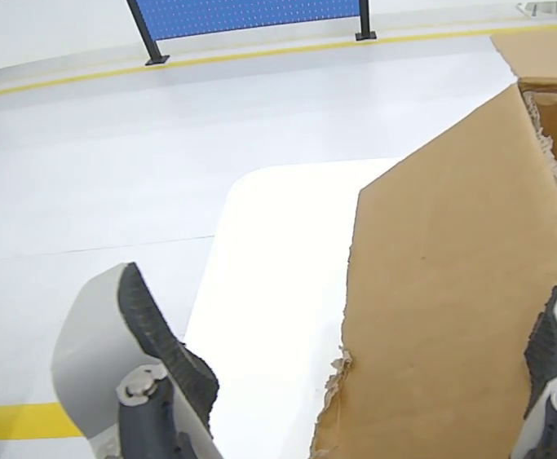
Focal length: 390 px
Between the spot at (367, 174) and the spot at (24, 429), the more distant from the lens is the spot at (24, 429).
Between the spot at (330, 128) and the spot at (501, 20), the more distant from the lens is the spot at (501, 20).
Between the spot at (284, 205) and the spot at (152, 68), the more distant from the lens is the spot at (152, 68).
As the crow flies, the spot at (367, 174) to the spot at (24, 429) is 1.20 m.
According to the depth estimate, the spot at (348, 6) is 2.69 m from the camera.
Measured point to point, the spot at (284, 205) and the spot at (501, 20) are 3.05 m apart.
